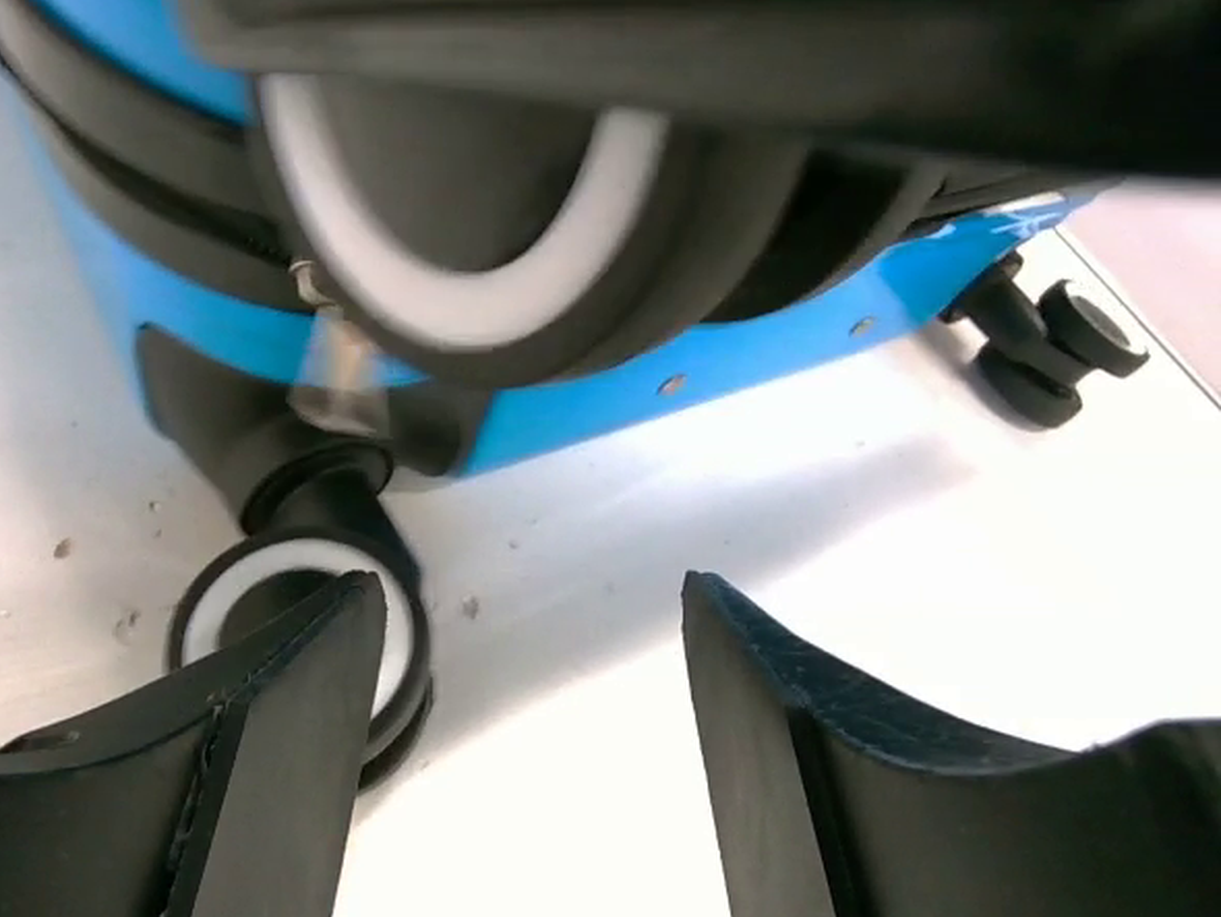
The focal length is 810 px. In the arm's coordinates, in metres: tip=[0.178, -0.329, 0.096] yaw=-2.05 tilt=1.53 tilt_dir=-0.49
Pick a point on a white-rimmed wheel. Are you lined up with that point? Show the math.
White-rimmed wheel: pixel (259, 599)
Spot straight below the gripper: (434, 744)
Error right in the image ≈ -0.048 m
Error up in the image ≈ 0.010 m
Image right, in the arm's axes = (cos(yaw), sin(yaw)) = (cos(-2.05), sin(-2.05)) = (-0.461, -0.887)
Image up, in the arm's axes = (-sin(yaw), cos(yaw)) = (0.887, -0.461)
Move = error right · image right + error up · image up = -0.048 · (-0.461, -0.887) + 0.010 · (0.887, -0.461) = (0.031, 0.038) m
Goal = tip + move = (0.178, -0.329) + (0.031, 0.038) = (0.209, -0.291) m
Length of the move = √(0.031² + 0.038²) = 0.049 m
Lined up (within 0.02 m)? 0.049 ≥ 0.02, so no
